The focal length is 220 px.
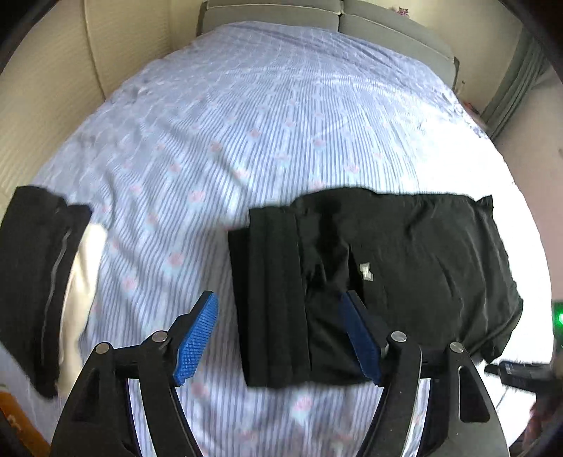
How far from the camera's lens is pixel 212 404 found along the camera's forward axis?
0.527 ft

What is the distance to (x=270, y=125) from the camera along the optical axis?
1.103ft

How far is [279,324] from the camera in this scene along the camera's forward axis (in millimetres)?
166

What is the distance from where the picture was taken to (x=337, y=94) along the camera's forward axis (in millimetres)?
428

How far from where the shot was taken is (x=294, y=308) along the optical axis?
176 mm

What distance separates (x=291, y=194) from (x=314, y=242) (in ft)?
0.26

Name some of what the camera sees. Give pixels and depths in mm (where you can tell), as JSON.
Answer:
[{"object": "bed", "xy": [267, 116], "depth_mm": 350}, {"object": "small white logo", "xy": [365, 272], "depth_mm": 210}, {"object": "grey headboard", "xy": [316, 15]}, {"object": "folded black fabric pants", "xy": [404, 260], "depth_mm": 233}]

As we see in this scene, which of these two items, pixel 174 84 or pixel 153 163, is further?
pixel 174 84

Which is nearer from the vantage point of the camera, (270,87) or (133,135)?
(133,135)

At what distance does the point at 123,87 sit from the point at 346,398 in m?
1.00

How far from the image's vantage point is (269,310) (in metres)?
0.17

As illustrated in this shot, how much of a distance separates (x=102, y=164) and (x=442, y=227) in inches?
23.51

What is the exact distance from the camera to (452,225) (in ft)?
0.91

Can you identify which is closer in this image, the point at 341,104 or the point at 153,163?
the point at 153,163

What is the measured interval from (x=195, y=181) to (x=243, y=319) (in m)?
0.20

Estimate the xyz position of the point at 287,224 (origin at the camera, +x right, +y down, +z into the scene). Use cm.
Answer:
(0.8, -1.4, 22.1)

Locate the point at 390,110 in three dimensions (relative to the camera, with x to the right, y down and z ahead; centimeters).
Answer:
(28.7, -33.3, 43.4)

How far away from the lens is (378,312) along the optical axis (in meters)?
0.19
